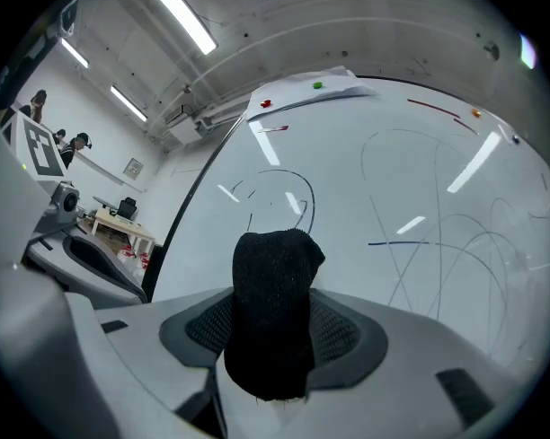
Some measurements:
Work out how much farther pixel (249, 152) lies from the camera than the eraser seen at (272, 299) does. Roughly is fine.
Looks like 14 centimeters.
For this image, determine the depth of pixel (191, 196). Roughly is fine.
24 centimeters from the camera.
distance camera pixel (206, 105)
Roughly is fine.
It's 187 centimeters away.
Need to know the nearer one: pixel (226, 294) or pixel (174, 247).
Should be pixel (226, 294).
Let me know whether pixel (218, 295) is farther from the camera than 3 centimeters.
yes
